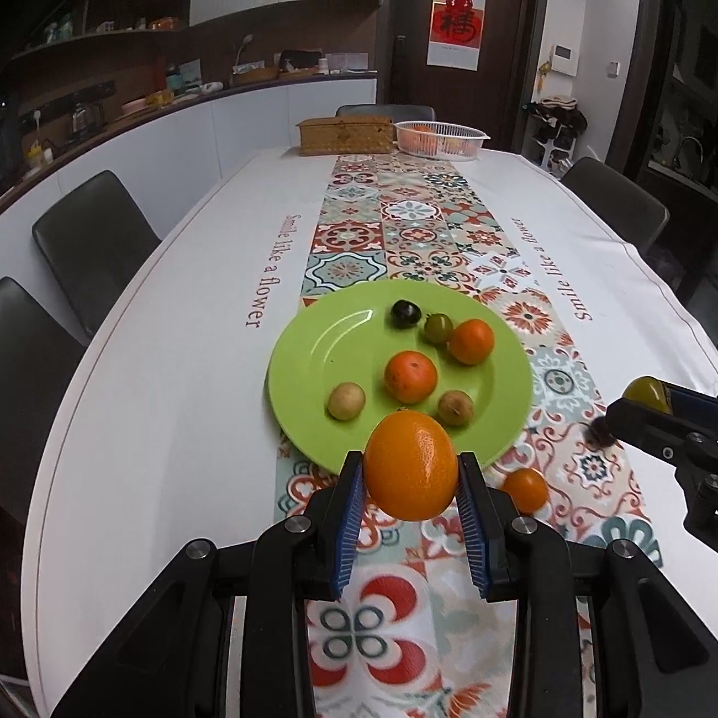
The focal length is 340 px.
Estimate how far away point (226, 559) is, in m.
0.063
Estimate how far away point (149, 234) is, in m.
0.764
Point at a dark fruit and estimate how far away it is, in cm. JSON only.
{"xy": [406, 315], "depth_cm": 31.1}
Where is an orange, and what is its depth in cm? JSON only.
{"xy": [409, 462], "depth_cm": 10.4}
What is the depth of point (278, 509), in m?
0.211
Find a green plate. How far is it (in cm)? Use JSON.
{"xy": [345, 337], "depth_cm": 31.0}
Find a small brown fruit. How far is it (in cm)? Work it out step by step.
Location: (455, 405)
Edges: (437, 408), (474, 408)
Size in pixels = 474 - 437 = 37 px
Actual size ~ 2.7 cm
Depth = focal length * actual size / size in pixels = 340 * 2.7 / 37 = 24.8 cm
